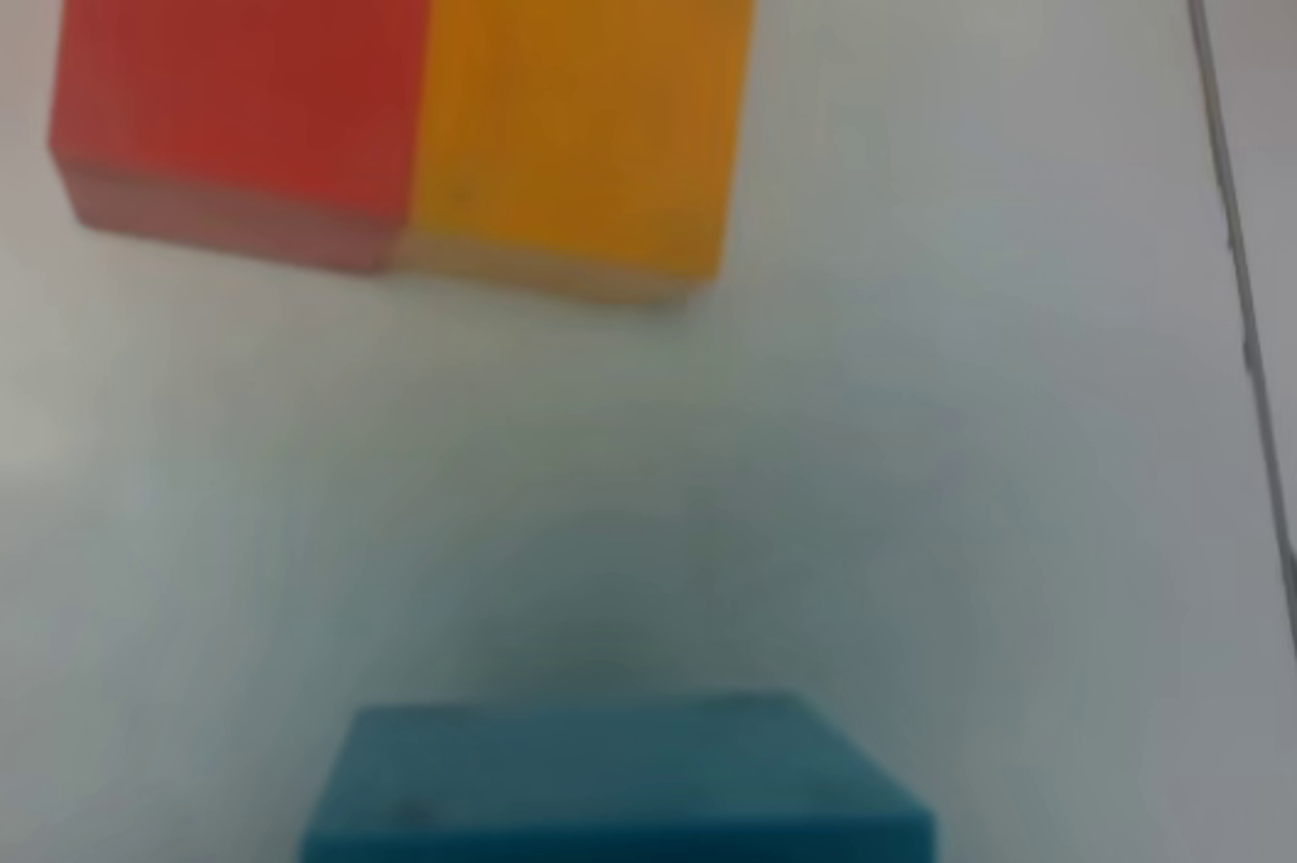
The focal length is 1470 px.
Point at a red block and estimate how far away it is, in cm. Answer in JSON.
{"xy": [226, 118], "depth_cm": 17.6}
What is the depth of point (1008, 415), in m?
0.238
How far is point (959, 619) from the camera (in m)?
0.237
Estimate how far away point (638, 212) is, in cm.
19.3
